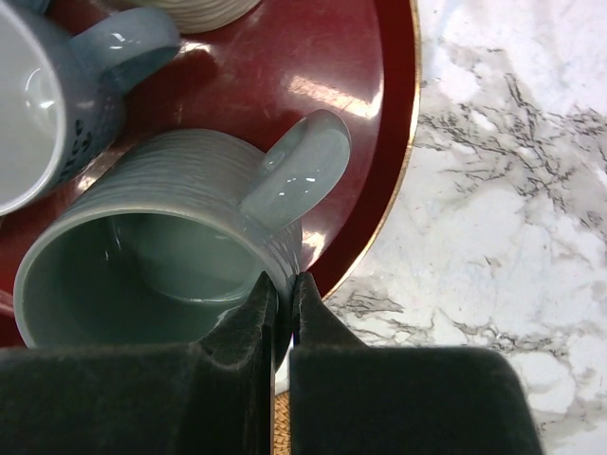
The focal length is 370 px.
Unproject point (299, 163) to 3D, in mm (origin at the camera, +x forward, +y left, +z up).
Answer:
(120, 2, 21)

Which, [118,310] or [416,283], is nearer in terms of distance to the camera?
[118,310]

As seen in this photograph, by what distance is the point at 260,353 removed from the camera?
8.7cm

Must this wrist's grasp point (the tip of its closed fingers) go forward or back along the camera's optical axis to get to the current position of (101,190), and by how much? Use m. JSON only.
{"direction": "back", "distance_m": 0.028}

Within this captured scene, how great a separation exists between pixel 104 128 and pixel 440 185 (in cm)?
17.8

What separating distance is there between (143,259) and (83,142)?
0.070 meters

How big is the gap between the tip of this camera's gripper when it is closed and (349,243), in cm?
7.0

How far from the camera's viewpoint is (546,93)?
212 mm

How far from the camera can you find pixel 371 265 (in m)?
0.236

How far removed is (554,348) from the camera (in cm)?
27.7

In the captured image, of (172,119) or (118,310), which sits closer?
(118,310)

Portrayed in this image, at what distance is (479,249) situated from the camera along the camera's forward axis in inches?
9.49

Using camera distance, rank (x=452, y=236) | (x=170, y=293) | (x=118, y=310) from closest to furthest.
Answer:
(x=118, y=310) < (x=170, y=293) < (x=452, y=236)

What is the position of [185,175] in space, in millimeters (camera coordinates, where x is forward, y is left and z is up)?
(127, 41, 19)

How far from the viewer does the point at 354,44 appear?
0.188 meters

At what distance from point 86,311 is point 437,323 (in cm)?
21.2

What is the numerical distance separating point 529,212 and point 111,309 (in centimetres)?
24.4

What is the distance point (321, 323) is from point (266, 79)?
0.143 meters

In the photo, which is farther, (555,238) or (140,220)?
(555,238)

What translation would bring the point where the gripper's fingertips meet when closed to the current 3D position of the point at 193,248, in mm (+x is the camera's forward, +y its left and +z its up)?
(26, 47, 11)

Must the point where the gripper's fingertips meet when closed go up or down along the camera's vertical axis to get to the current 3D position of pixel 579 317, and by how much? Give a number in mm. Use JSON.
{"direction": "down", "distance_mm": 44}

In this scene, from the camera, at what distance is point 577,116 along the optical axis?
0.718 feet

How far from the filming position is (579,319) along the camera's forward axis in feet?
0.887

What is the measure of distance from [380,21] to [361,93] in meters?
0.035

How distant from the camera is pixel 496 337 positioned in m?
0.267

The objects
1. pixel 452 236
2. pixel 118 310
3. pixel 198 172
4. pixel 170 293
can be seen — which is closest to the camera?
pixel 198 172

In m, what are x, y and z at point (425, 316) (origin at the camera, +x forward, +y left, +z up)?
(0.253, -0.081, -0.059)
